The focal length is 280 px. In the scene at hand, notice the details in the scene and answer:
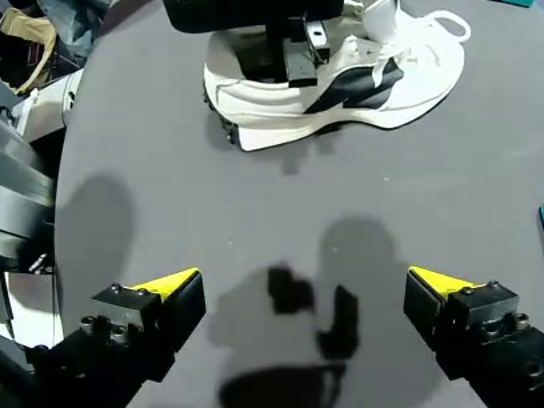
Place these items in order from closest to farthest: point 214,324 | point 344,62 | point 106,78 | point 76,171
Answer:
point 344,62, point 214,324, point 76,171, point 106,78

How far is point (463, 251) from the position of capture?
0.236 m

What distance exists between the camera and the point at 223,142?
299mm

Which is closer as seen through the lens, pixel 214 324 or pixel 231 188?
pixel 214 324

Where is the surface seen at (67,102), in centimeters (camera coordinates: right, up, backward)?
(-62.4, 27.5, -64.2)

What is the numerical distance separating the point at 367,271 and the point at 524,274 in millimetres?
193

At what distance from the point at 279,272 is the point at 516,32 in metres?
0.558

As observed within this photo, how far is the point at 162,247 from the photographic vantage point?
0.914 ft

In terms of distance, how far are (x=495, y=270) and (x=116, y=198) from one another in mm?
429

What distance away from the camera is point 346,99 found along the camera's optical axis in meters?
0.235

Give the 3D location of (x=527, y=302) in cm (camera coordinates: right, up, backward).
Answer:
(27.8, -12.4, -20.6)

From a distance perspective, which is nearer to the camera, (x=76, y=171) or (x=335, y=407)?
(x=335, y=407)

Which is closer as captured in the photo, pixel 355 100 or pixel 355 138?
pixel 355 100

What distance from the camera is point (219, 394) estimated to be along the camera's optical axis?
0.768ft

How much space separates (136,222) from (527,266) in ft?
1.448

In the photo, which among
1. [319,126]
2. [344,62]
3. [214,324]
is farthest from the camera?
[319,126]

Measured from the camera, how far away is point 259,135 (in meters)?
0.276

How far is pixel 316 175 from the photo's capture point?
0.277 metres

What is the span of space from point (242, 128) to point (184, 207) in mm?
100

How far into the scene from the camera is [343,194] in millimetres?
268

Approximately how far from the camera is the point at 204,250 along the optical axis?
0.894ft

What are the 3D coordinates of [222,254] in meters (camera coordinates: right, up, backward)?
(-0.049, -0.049, -0.269)

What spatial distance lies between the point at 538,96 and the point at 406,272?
348 mm
